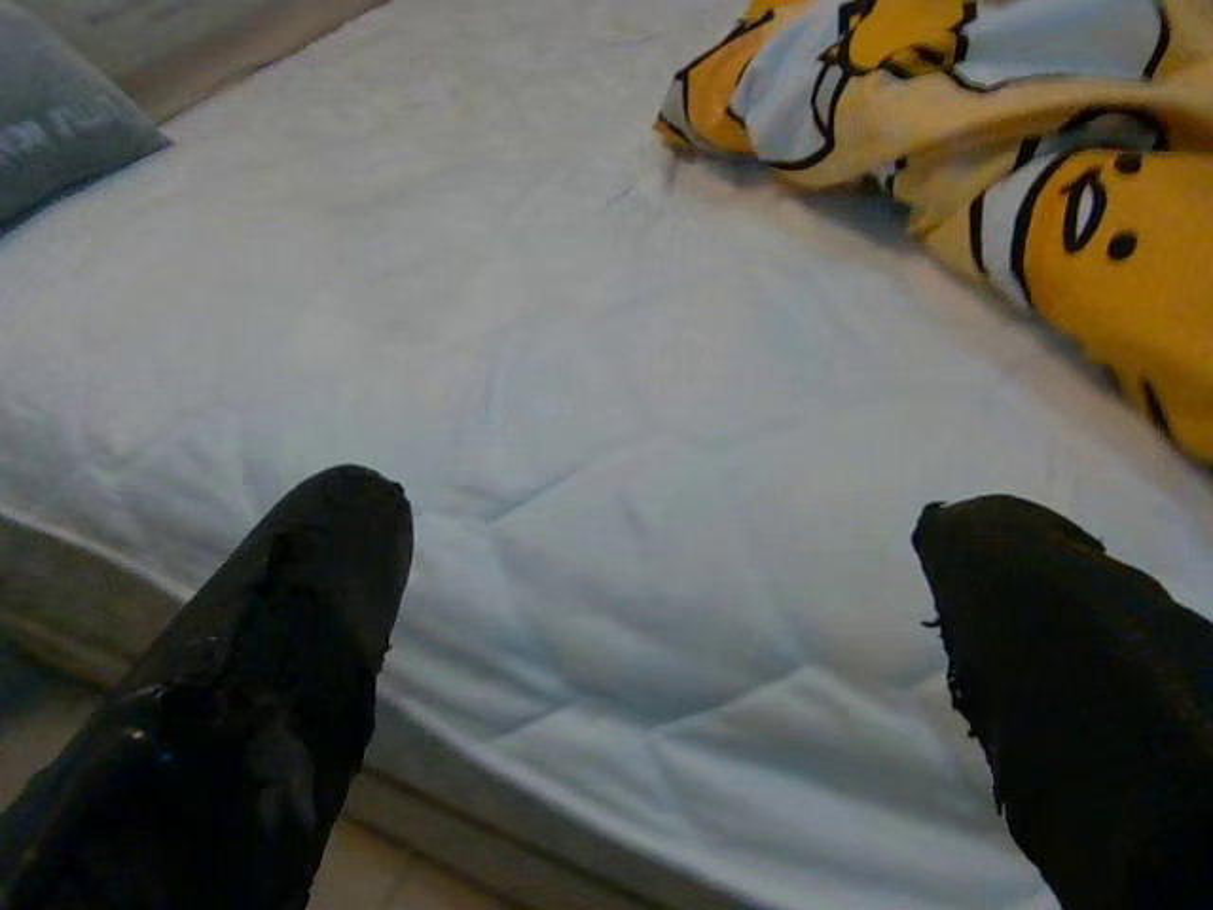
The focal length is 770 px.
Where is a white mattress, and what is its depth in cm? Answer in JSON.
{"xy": [668, 393], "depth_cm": 35.2}
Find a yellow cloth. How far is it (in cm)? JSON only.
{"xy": [1037, 131], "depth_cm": 31.1}
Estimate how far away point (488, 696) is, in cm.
34.8
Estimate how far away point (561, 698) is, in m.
0.329
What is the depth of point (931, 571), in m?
0.103
